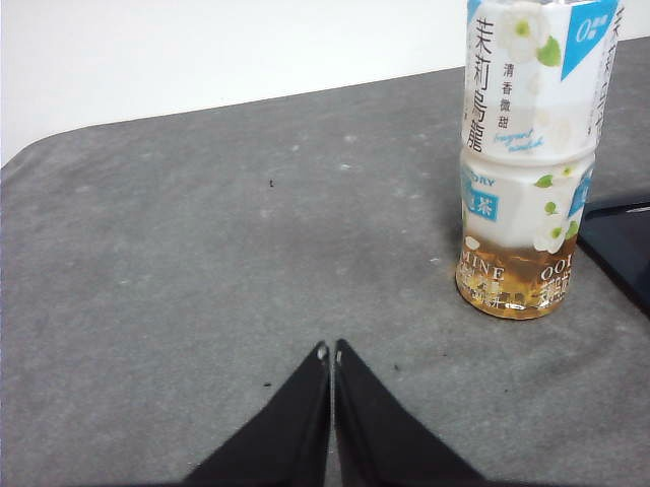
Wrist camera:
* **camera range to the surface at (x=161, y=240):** 388 millimetres
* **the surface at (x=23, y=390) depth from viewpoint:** 274 millimetres
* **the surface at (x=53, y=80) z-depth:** 631 millimetres
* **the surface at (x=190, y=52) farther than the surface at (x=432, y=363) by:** 382 millimetres
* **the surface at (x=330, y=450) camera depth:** 212 millimetres
